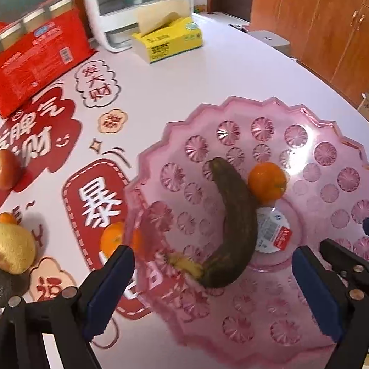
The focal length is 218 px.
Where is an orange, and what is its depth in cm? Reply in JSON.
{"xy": [267, 182], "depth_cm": 22.1}
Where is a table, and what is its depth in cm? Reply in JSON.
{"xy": [197, 77], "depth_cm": 36.4}
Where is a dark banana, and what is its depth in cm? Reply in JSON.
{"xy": [233, 230], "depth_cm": 20.2}
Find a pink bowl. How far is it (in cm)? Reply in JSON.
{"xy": [325, 177], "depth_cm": 23.7}
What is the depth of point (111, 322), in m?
0.18
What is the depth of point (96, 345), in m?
0.17
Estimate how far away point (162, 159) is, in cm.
20.6
